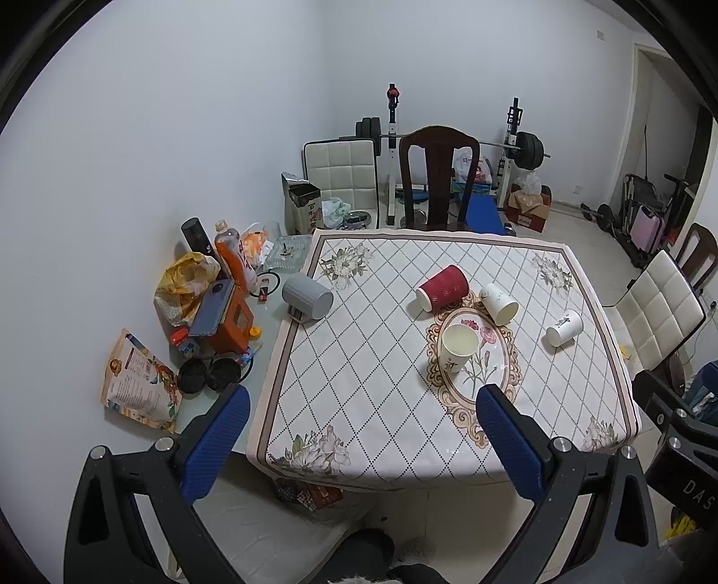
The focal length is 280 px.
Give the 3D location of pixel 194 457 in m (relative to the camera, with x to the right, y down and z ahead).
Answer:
(-0.052, 0.048, 0.064)

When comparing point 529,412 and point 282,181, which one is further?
point 282,181

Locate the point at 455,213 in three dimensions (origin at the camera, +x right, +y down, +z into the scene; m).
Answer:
(0.685, -0.659, 1.844)

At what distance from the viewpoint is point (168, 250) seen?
0.538m

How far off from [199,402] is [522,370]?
0.728 m

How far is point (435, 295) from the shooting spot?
0.603 m

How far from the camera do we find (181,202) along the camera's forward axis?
1.824ft

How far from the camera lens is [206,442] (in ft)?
0.238

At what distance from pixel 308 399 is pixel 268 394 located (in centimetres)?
9.0

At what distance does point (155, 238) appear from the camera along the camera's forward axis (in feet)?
1.590

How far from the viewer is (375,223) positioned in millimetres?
1438

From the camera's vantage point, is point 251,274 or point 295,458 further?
point 251,274

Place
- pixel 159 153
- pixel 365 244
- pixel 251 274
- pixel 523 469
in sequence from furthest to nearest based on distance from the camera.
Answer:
pixel 365 244 → pixel 251 274 → pixel 159 153 → pixel 523 469

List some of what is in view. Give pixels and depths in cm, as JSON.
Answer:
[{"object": "orange bottle", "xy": [234, 258], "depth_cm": 63.4}, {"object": "yellow bag", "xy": [186, 283], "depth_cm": 54.1}]

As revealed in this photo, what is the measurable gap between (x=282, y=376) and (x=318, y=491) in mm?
364

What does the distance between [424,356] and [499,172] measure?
7.294 feet

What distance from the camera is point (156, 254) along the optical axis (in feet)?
1.627

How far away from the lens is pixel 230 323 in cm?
54.7
